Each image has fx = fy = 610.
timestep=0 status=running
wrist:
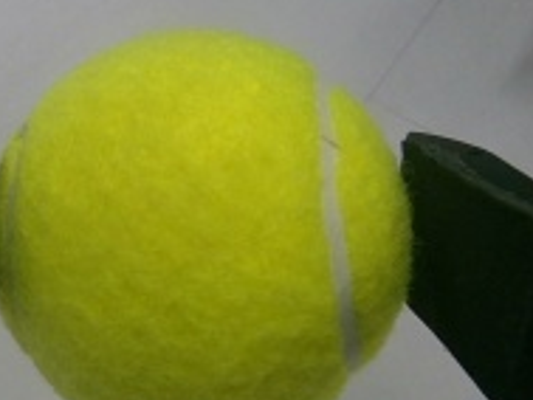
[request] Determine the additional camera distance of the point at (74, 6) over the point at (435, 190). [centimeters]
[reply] 14.6 cm.
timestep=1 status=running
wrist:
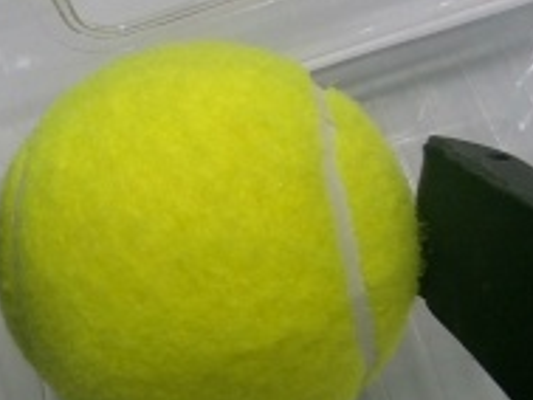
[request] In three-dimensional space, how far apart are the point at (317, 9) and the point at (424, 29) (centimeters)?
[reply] 2.6 cm.
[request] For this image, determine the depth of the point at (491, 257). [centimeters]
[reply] 9.1 cm.
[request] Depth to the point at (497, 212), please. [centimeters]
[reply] 9.0 cm.
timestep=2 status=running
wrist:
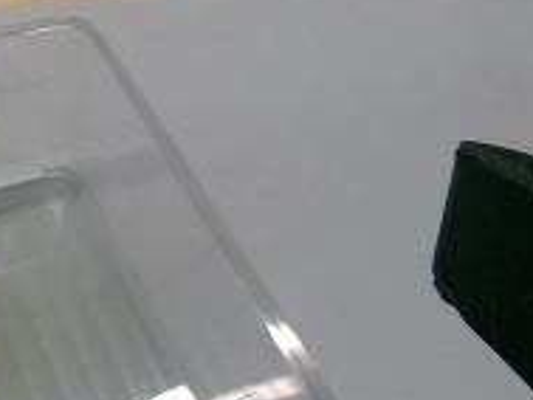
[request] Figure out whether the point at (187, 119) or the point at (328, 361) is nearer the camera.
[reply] The point at (328, 361).
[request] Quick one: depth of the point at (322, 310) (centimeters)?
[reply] 24.6 cm.
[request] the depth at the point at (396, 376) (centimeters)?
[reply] 23.8 cm.
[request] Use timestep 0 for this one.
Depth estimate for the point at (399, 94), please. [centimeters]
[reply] 26.2 cm.
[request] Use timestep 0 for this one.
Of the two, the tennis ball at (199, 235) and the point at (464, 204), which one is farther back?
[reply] The point at (464, 204).
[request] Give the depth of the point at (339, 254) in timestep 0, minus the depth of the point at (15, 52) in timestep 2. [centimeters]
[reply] -12.8 cm.
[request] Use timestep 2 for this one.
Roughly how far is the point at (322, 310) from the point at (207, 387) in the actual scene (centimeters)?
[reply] 5.8 cm.
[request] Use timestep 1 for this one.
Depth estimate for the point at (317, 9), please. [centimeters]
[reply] 16.1 cm.
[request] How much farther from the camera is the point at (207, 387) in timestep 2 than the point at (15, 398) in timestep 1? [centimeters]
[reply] 8.1 cm.
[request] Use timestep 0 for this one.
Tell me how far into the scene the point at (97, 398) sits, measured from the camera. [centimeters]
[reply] 7.4 cm.
